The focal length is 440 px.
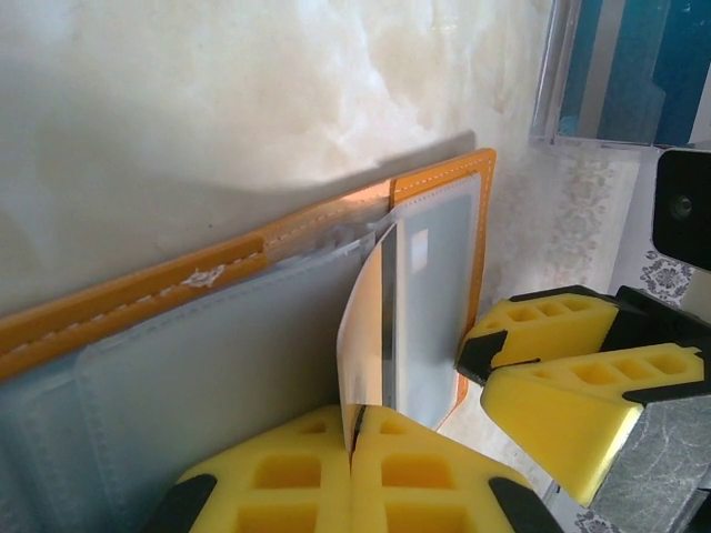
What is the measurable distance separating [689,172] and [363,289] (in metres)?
0.136

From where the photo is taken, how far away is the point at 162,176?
63 mm

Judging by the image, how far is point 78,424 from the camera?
2.18 inches

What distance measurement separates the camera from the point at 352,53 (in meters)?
0.090

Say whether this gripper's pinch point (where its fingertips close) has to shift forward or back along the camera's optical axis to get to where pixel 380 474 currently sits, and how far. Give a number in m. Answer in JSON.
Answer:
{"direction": "back", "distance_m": 0.029}

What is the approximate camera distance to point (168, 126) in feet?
0.204

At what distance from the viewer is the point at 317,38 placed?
0.081 metres

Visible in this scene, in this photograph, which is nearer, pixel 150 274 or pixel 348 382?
pixel 150 274

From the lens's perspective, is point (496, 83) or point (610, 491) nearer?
point (610, 491)

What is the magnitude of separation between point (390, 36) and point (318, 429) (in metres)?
0.086

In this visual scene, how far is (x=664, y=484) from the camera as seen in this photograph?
123 mm

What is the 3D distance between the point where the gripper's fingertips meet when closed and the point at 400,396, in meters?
0.036

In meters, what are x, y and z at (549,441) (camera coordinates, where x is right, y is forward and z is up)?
(0.058, 0.126, -0.050)

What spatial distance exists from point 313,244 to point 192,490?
1.91 inches

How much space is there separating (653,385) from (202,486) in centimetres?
12.1

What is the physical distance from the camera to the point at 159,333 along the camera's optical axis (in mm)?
63

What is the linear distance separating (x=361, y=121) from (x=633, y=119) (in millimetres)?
156

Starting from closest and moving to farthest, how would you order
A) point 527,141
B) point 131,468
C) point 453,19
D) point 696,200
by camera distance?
point 131,468 → point 453,19 → point 696,200 → point 527,141

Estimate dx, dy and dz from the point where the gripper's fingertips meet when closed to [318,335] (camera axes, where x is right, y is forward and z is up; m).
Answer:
(-0.007, -0.004, 0.021)

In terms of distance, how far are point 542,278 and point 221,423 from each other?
252 millimetres

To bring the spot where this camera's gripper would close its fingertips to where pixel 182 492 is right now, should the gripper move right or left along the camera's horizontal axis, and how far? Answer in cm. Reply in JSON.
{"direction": "left", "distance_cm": 2.4}

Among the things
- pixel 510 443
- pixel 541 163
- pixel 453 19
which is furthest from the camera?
pixel 510 443

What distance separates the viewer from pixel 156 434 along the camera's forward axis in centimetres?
6.4

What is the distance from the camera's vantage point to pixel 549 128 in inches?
7.92

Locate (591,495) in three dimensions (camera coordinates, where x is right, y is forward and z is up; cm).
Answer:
(6.8, 12.1, -6.3)

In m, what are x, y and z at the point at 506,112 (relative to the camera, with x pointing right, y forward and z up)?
(0.060, 0.166, 0.060)

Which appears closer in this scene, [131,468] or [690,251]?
[131,468]
